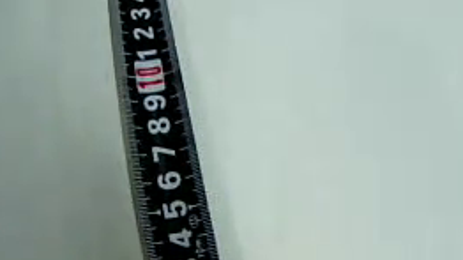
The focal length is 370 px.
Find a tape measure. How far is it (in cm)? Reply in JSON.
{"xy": [170, 197], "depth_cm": 12.3}
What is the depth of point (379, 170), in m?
0.135
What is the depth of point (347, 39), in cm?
15.0
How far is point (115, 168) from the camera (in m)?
0.140
